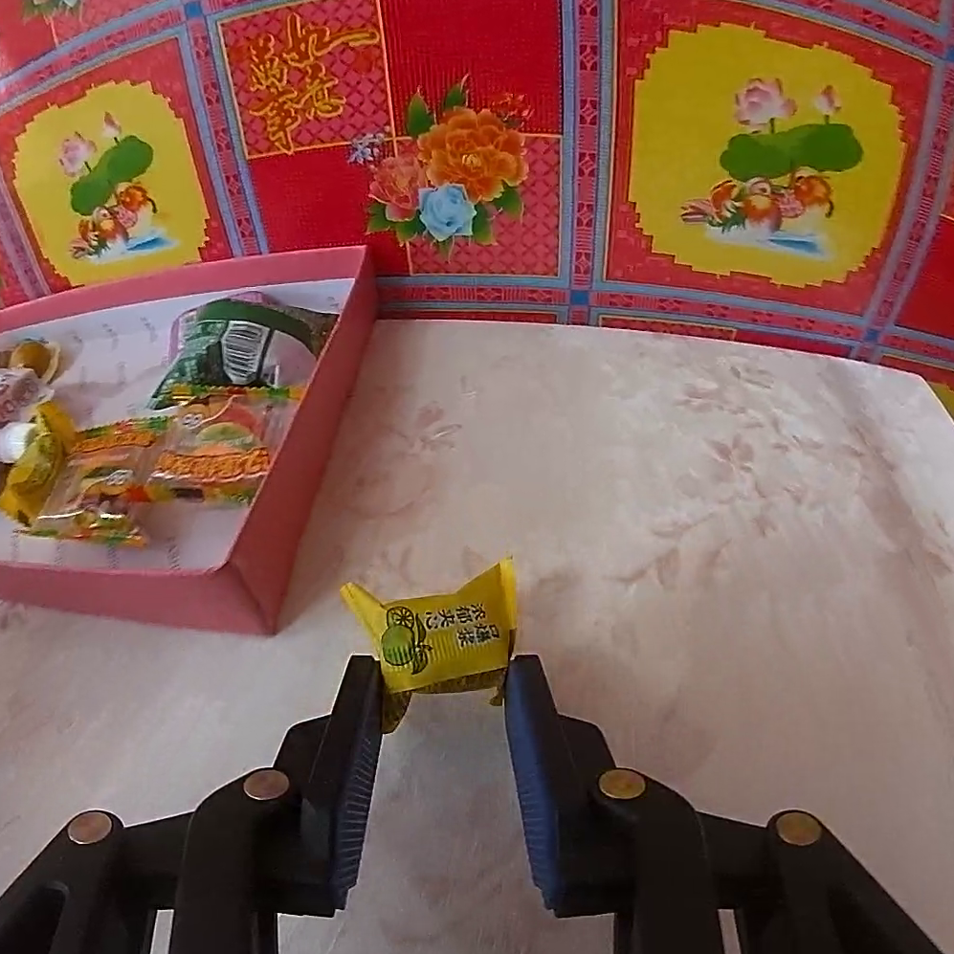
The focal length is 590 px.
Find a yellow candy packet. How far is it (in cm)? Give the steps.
Pixel: (454, 641)
Endpoints: (375, 655), (515, 618)
Span in pixels = √((515 − 375)² + (655 − 618)²) = 145 px
Real span ≈ 2.9 cm
Depth = focal length × real span / span in pixels = 590 × 2.9 / 145 = 11.8 cm
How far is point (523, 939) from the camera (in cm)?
10.0
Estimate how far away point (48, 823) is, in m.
0.115
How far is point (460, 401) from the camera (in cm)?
21.0
